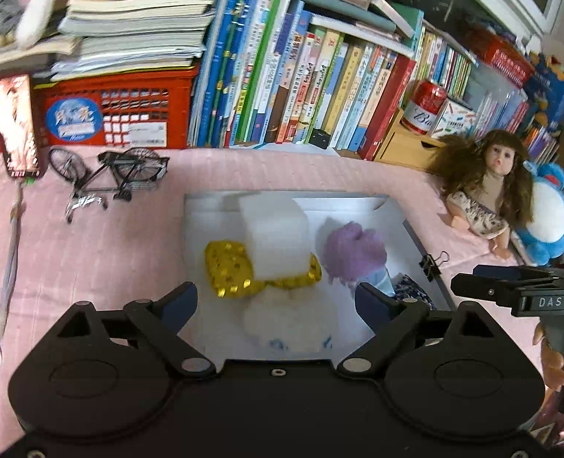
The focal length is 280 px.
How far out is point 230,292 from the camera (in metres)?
0.23

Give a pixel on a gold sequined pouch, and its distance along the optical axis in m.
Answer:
[228, 270], 0.236 m

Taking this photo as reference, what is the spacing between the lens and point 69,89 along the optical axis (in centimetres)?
25.7

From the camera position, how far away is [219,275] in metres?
0.23

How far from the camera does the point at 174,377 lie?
0.183 feet

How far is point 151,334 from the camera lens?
0.07 metres

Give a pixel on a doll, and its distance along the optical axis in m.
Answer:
(497,182), 0.436 m

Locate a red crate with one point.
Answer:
(114,112)

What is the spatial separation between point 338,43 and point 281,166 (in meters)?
0.23

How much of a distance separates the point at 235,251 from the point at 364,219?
217 mm

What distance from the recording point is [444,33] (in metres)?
0.38

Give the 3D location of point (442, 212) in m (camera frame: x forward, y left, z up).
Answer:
(0.481, -0.320, 0.030)

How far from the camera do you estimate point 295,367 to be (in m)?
0.06

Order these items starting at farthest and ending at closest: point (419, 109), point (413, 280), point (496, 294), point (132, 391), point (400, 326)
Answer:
point (419, 109) → point (413, 280) → point (496, 294) → point (400, 326) → point (132, 391)

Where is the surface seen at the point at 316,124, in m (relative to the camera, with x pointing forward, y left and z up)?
(0.496, -0.066, 0.199)

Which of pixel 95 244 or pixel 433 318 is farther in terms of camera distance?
pixel 95 244

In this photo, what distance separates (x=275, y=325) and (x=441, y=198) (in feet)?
1.57

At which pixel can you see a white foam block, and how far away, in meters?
[276, 230], 0.206 meters

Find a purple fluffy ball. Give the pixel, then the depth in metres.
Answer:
(353, 252), 0.292 metres

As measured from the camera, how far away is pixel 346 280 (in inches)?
11.74

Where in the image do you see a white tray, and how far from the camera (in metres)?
[390, 222], 0.391 metres

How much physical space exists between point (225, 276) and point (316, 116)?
0.37 meters
